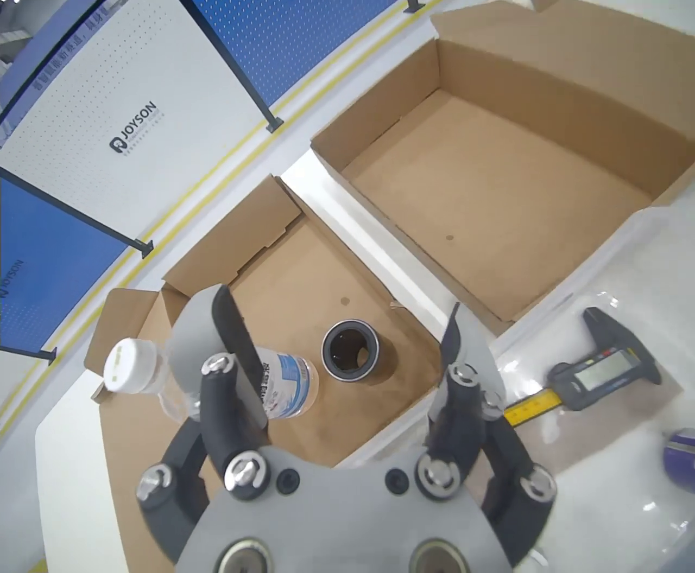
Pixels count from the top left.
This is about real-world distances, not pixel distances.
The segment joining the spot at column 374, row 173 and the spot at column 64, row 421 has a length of 27.9 in.
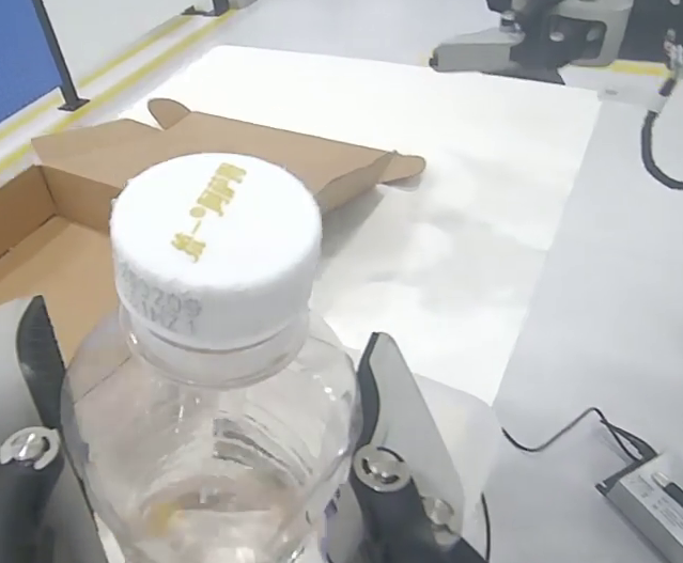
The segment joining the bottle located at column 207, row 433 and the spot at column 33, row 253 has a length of 20.4 in.
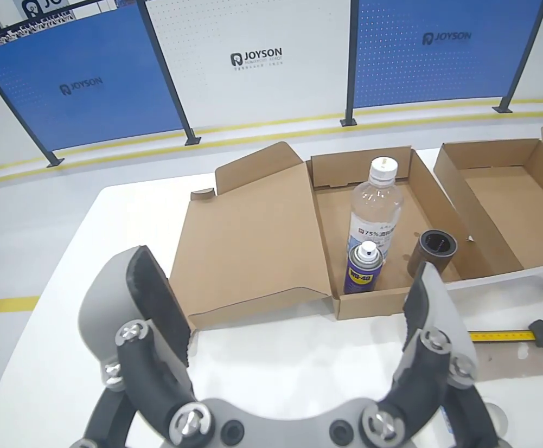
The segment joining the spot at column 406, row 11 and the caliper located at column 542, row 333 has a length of 96.0 in.
